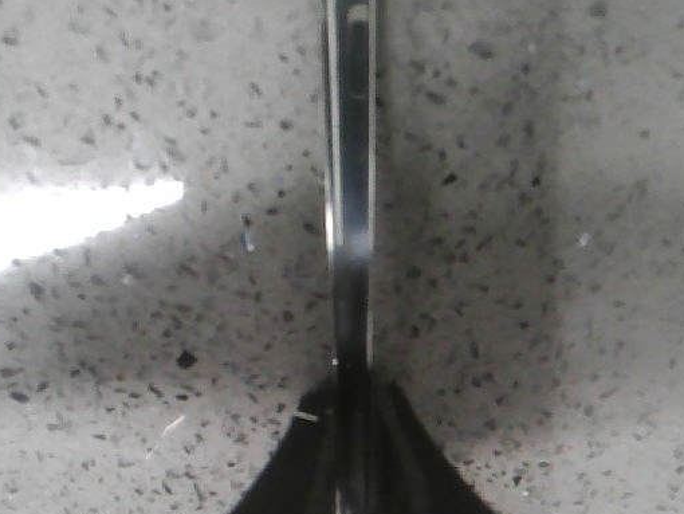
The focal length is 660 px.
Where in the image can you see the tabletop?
(590, 223)

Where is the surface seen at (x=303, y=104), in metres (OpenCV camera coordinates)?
(-0.006, -0.024, 0.105)

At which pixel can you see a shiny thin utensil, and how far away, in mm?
(349, 156), 108 mm

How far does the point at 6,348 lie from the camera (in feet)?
0.373

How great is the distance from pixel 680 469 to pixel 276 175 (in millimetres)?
105

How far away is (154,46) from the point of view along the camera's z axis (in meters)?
0.101

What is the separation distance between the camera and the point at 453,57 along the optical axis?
106mm

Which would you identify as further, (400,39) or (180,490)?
(180,490)

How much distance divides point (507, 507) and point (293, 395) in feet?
0.173

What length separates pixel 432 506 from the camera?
77mm

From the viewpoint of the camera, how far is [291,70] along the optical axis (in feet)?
0.340

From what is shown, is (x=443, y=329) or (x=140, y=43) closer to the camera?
(x=140, y=43)

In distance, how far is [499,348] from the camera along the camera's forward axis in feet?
0.410

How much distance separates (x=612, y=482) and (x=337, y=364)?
6.6cm

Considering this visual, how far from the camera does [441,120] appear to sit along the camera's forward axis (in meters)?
0.109

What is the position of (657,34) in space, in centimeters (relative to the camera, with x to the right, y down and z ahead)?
(5.2, -3.6, 10.9)

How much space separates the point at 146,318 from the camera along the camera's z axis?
0.378 feet

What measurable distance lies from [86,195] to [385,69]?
5.2 centimetres
